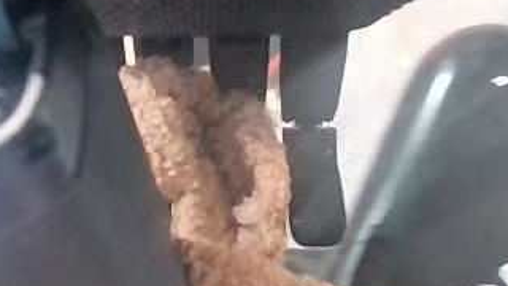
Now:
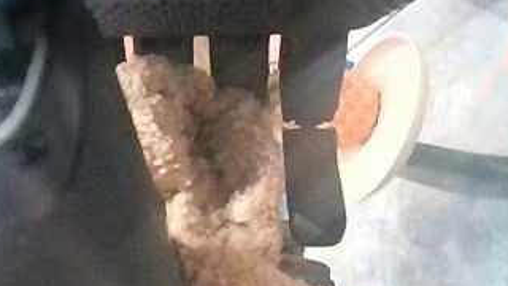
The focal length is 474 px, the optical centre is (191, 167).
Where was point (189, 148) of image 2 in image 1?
moved
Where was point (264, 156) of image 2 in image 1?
moved
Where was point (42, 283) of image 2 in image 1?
on the gripper
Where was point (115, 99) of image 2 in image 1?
on the gripper
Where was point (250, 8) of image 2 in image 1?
on the gripper
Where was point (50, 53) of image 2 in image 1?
on the gripper
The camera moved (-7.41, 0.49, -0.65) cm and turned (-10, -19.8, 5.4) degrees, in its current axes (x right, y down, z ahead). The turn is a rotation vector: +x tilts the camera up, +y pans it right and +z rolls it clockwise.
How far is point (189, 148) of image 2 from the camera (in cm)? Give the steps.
In image 1: it moved, so can't triangulate
Estimated depth ≈ 10.7 cm
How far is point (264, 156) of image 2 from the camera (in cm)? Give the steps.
In image 1: it moved, so can't triangulate
Estimated depth ≈ 10.8 cm
